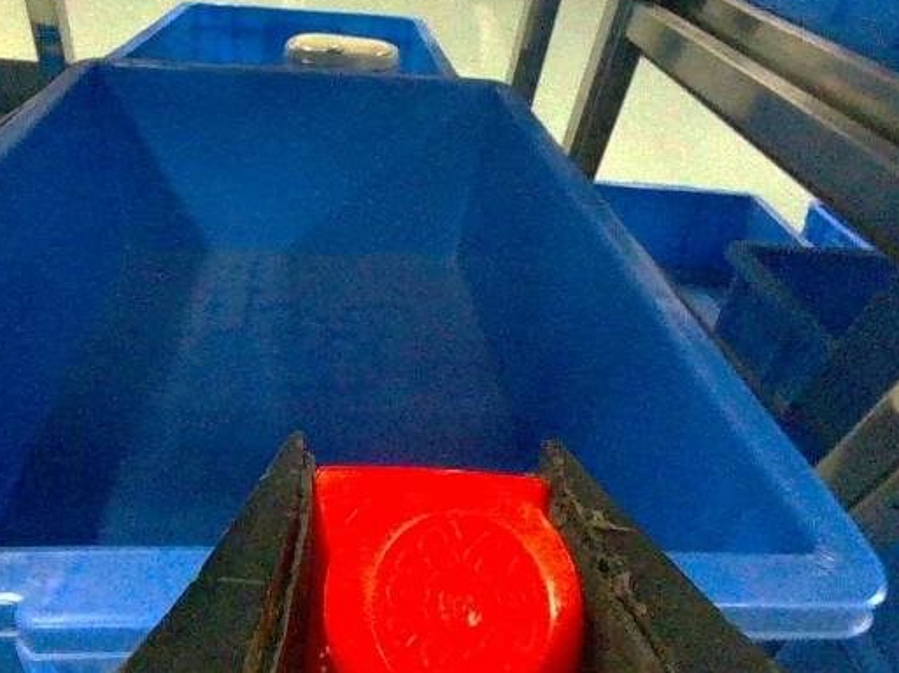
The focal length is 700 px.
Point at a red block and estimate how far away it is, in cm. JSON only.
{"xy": [447, 584], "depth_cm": 7.2}
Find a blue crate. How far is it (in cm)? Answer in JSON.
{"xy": [169, 572], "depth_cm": 17.8}
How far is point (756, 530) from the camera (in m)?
0.229
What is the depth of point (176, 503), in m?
0.415
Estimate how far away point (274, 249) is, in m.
0.657
